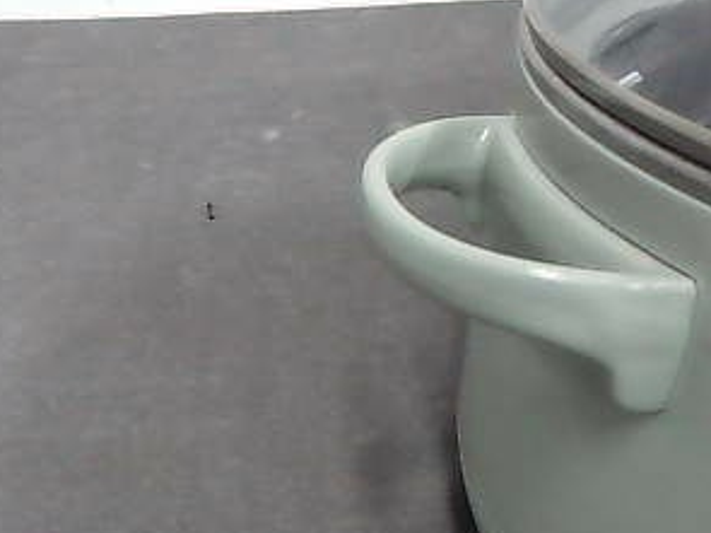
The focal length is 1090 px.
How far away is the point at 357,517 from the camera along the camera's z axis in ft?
1.012

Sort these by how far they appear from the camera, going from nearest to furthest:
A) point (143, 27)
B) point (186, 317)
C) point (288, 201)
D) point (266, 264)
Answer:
point (186, 317) < point (266, 264) < point (288, 201) < point (143, 27)

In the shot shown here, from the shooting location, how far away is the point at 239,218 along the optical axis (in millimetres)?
472

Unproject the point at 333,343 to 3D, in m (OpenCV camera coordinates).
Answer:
(-0.008, 0.027, 0.387)

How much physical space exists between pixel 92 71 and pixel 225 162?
0.163 meters

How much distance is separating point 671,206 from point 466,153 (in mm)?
64

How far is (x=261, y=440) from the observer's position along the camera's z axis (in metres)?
0.338

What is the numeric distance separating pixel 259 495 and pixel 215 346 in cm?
8.2

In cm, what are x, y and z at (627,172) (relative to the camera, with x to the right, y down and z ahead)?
(4.4, -1.5, 18.5)

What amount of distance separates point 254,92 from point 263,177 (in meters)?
0.114

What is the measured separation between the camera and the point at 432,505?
31.4cm

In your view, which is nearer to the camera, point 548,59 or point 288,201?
point 548,59

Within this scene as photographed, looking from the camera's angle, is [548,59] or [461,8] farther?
[461,8]

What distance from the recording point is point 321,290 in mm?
418

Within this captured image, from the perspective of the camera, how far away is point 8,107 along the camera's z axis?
0.590 metres

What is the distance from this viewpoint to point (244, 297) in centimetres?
41.4

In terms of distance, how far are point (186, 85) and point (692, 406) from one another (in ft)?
1.559

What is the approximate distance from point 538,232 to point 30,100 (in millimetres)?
455

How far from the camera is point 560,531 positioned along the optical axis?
0.225m

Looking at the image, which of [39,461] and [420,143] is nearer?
[420,143]

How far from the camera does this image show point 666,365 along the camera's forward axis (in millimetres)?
183

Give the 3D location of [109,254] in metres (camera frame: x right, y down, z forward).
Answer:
(-0.100, -0.005, 0.442)

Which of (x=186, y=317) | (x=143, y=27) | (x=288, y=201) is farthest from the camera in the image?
(x=143, y=27)
